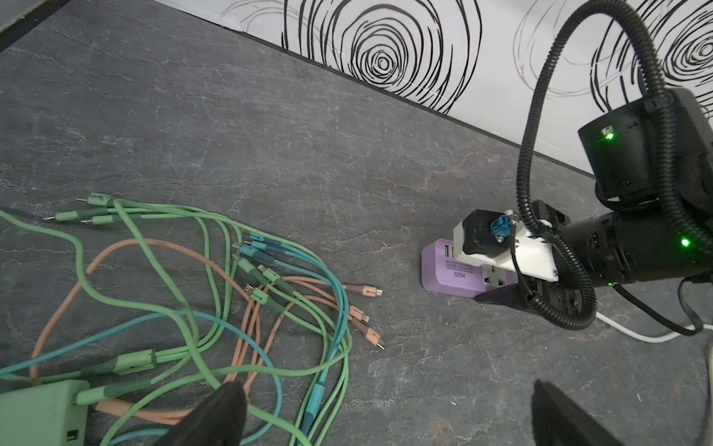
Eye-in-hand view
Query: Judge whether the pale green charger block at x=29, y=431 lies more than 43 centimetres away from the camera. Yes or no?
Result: no
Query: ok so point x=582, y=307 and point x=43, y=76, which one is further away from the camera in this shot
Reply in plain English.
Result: Point x=43, y=76 is further away.
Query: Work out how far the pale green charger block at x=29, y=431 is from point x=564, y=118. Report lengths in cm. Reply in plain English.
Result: The distance is about 73.6 centimetres.
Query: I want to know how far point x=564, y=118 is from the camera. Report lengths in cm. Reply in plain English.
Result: The camera is 54.5 centimetres from point x=564, y=118.
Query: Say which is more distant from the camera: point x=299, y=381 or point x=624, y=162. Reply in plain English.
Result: Point x=299, y=381 is further away.
